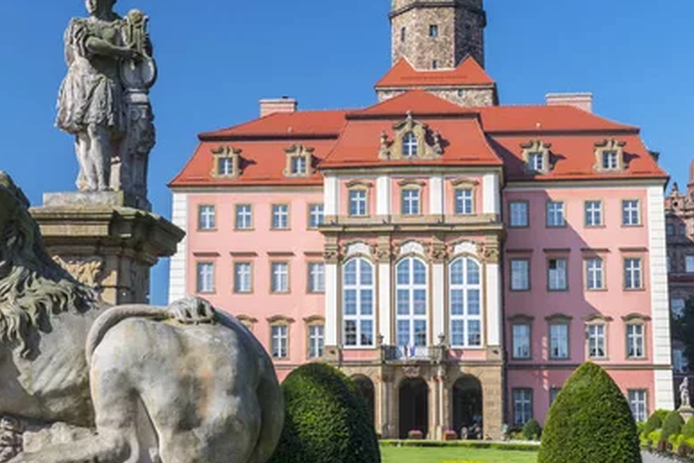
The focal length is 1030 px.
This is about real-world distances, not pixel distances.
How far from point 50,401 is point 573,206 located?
47.2 m

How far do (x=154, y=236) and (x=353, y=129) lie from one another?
40752mm

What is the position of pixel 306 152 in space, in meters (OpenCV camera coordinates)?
(-2.00, -3.92, 51.18)

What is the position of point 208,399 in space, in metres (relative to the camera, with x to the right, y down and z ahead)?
(-0.55, 0.67, 4.13)

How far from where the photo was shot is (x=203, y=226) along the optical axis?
50769 mm

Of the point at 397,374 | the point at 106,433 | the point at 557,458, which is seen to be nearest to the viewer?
the point at 106,433

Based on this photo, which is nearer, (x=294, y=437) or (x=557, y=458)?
(x=294, y=437)

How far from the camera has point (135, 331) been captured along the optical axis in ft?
13.7

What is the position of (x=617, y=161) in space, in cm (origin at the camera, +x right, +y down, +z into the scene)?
(1304, -337, 4990)

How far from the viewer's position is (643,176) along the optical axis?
162 feet

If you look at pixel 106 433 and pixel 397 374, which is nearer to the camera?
pixel 106 433

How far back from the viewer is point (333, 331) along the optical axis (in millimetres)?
46616

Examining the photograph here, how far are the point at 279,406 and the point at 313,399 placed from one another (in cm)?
561

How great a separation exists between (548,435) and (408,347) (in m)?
33.4

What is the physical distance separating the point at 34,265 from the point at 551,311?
4629 cm

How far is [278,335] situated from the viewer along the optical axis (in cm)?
5007

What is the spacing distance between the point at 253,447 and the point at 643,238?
4746cm

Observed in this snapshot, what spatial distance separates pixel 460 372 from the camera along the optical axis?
45431 mm

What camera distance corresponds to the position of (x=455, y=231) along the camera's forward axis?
46.4 meters

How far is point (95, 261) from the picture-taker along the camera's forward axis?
7.95 meters

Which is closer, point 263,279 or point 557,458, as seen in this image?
point 557,458

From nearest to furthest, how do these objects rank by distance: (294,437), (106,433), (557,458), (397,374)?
(106,433)
(294,437)
(557,458)
(397,374)

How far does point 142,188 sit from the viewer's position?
28.3ft
